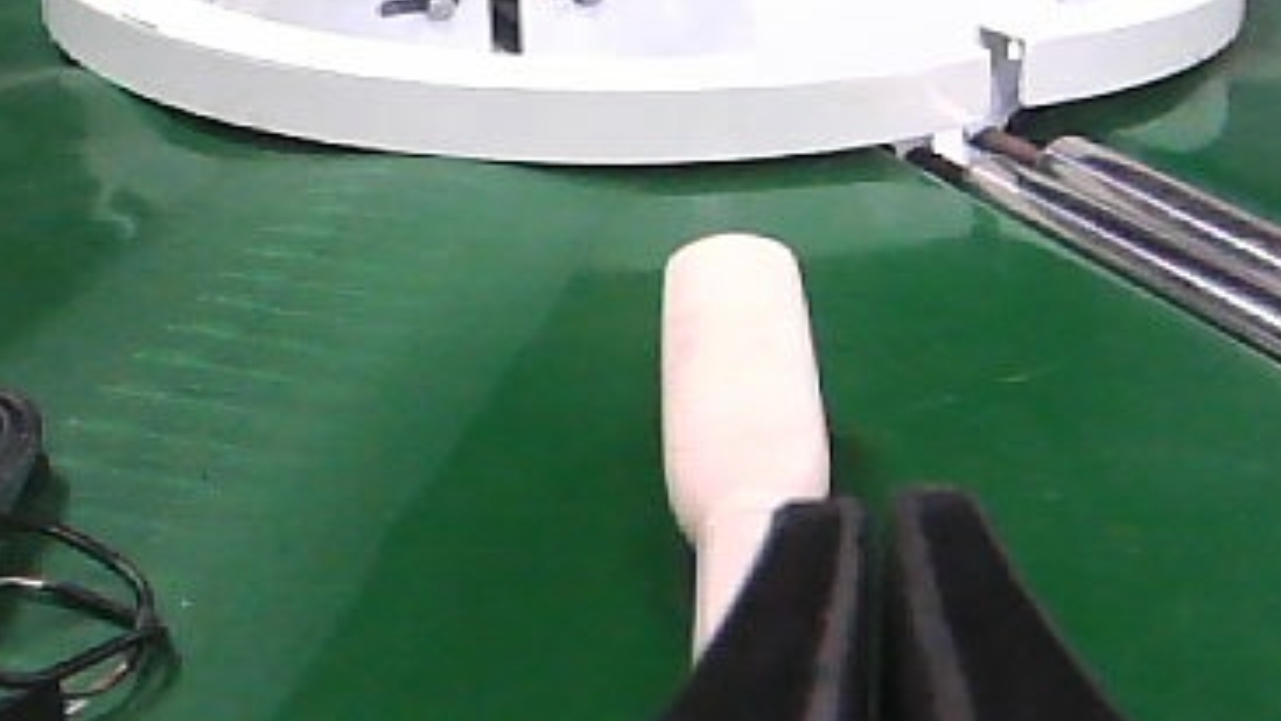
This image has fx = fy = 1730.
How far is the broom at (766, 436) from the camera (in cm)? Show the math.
True size: about 3.9 cm
Endpoints: (661, 452), (827, 428)
Apparent size = sqrt((827 - 661)^2 + (452 - 428)^2) = 168 px
Depth = focal length * true size / apparent size = 1730 * 3.9 / 168 = 40.2 cm
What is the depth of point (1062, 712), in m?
0.088
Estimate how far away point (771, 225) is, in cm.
65.2
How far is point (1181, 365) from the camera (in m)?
0.564
